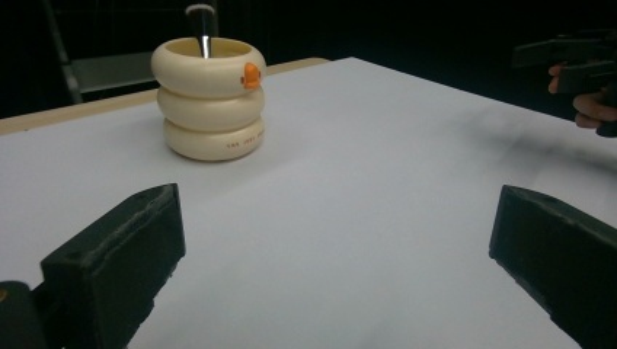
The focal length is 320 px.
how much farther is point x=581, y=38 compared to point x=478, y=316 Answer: Point x=581, y=38 is 0.154 m farther back.
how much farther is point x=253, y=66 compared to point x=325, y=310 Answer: Point x=253, y=66 is 0.081 m farther back.
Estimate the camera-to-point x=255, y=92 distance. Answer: Approximately 0.300 m.
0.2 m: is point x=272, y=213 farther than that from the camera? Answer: yes
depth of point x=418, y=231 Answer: About 0.266 m from the camera.
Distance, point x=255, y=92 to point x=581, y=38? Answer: Roughly 0.378 m.
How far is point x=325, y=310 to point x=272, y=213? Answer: Around 0.095 m, point to point.
